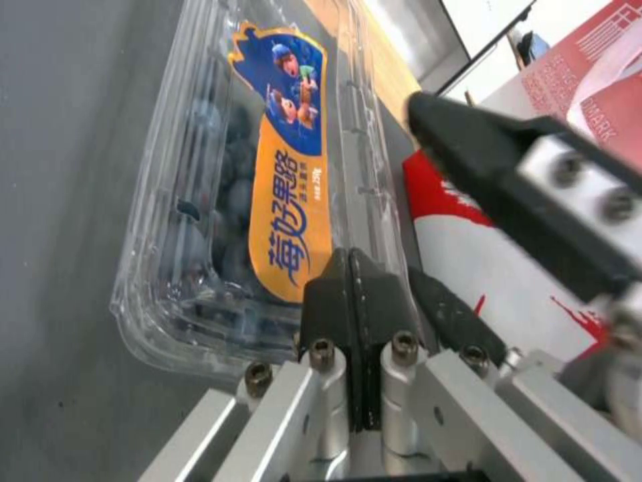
Q: Work out how far the surface at (304,394) is from the surface at (2,276). Give it in mm. Leave out the unit.
A: 91
Q: Work out how far the surface at (155,329) is from the surface at (180,260). Give it in mm. Leave out the unit.
A: 21
Q: Work out how far the surface at (437,44) is from the surface at (562,318). Give it in mm. Leave out the unit.
A: 3360
Q: Is the camera more than 81 mm away from the surface at (155,329)? Answer yes or no.
A: yes
Q: What distance is the surface at (562,318) from the camera at, in mm? Leave out the unit.
A: 226
Q: For this image, determine the depth of the surface at (437,44). Give it in mm. Leave out the unit.
A: 3096
Q: Tell me the distance from the viewpoint to the surface at (180,260). Give it in mm. Leave out the unit.
A: 122
Q: Tell me the distance from the camera to the surface at (2,276). Give it in mm. Leave out the unit.
A: 93
